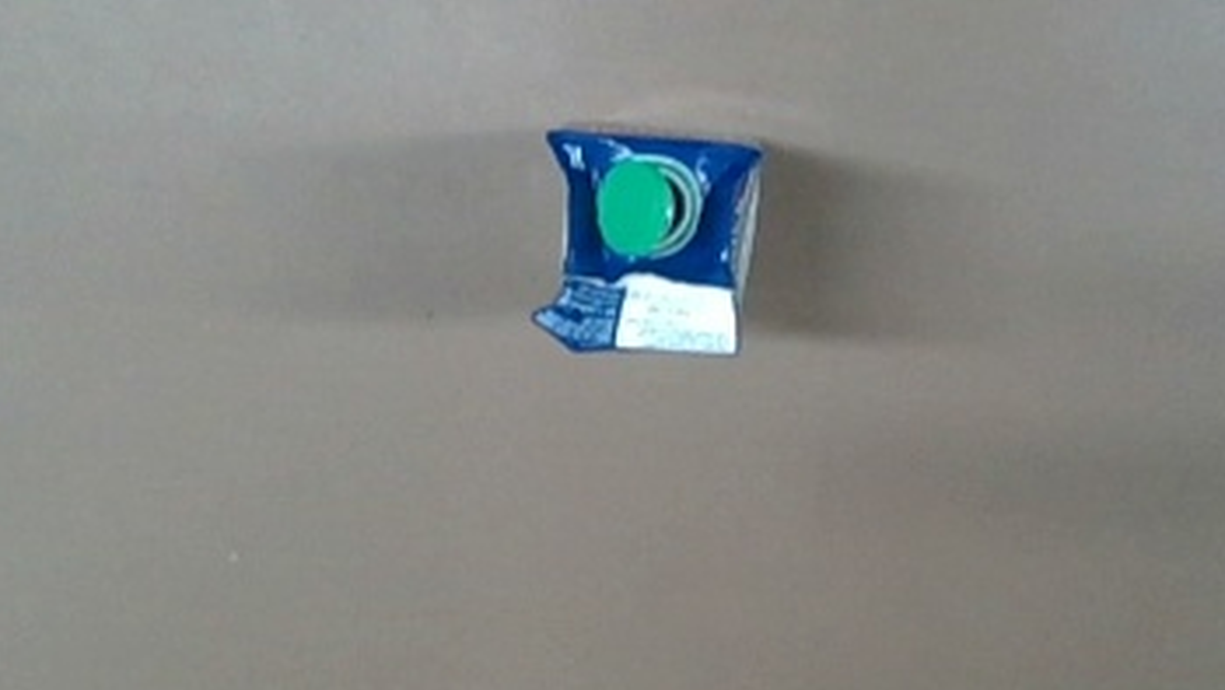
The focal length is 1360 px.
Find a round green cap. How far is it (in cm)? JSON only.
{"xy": [642, 204], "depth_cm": 43.5}
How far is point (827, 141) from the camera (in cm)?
62.8
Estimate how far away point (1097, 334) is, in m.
0.638
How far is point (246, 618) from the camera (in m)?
0.667
